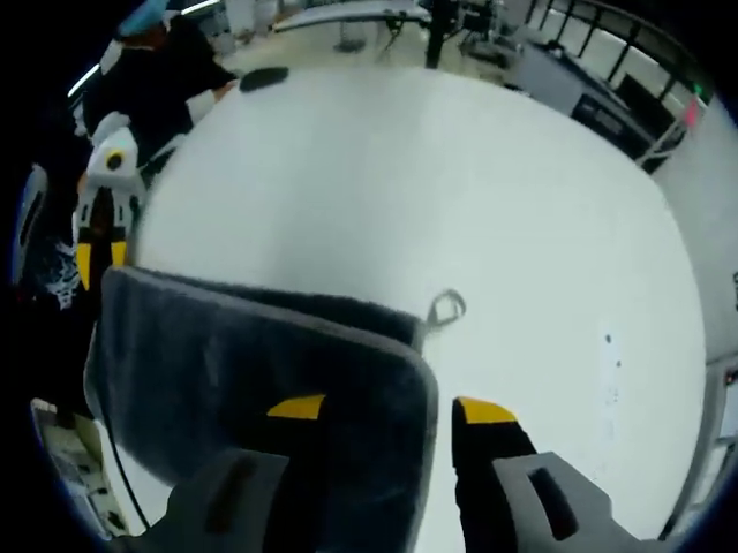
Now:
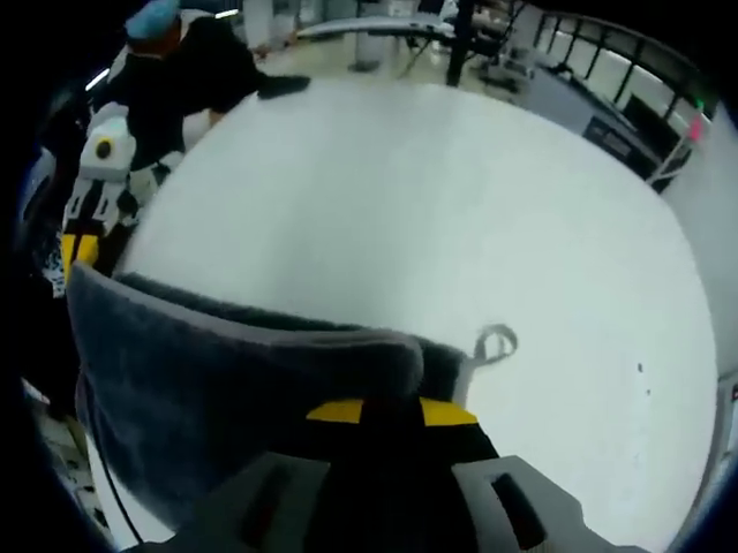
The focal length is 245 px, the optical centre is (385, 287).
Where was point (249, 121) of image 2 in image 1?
[237, 114]
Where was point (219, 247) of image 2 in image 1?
[216, 233]
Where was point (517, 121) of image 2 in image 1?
[496, 101]
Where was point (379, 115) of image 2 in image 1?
[358, 103]
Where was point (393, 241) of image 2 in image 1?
[362, 221]
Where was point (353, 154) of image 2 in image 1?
[331, 143]
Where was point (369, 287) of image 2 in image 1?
[340, 261]
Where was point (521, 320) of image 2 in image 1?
[477, 289]
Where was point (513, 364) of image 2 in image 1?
[467, 328]
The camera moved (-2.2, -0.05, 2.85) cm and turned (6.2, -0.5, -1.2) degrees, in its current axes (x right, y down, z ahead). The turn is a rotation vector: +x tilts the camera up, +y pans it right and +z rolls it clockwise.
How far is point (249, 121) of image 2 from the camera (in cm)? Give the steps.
Same point in image 1: (237, 114)
Lens distortion: too large to triangulate
Depth by eye: about 25.9 cm
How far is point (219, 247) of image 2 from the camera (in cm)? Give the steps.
Same point in image 1: (216, 233)
Lens distortion: too large to triangulate
Depth by eye: about 16.5 cm
